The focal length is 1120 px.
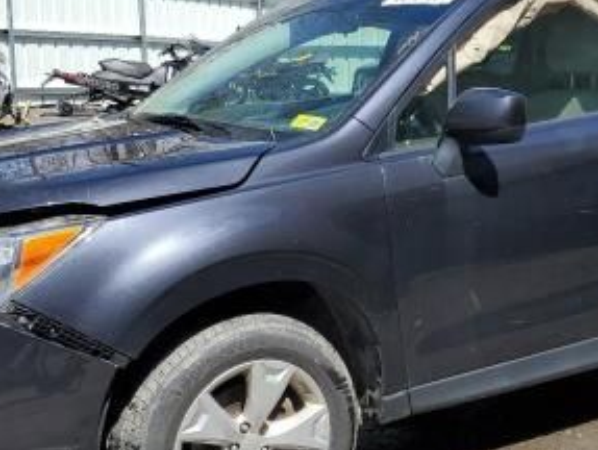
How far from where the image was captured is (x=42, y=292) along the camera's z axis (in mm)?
3096

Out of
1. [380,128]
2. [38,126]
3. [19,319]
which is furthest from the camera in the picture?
[38,126]

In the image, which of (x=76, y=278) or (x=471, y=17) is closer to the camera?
(x=76, y=278)

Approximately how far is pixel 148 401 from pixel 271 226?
0.63m

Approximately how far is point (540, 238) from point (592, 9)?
3.22ft

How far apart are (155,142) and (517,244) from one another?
1.29m

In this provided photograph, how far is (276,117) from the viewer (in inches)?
155

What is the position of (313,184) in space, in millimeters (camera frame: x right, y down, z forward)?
(47, -126, 3510)

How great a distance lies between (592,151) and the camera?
405 centimetres

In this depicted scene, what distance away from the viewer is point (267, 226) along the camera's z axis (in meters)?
3.38

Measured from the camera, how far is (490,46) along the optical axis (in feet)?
13.1

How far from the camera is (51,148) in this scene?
3.90 meters

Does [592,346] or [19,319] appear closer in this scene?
[19,319]

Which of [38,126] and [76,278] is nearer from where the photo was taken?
[76,278]

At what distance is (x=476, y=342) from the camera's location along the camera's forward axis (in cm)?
383

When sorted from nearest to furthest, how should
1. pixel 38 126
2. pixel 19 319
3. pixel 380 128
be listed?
pixel 19 319 < pixel 380 128 < pixel 38 126

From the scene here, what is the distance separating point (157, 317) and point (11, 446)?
528 millimetres

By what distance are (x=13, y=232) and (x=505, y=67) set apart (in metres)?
1.86

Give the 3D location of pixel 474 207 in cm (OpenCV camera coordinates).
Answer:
(59, -6, 376)

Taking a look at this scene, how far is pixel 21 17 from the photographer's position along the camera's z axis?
53.3 feet

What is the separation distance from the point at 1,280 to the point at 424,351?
140 cm

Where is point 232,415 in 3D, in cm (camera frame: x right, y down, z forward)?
(-20, 58, 343)

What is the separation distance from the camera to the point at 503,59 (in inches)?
159
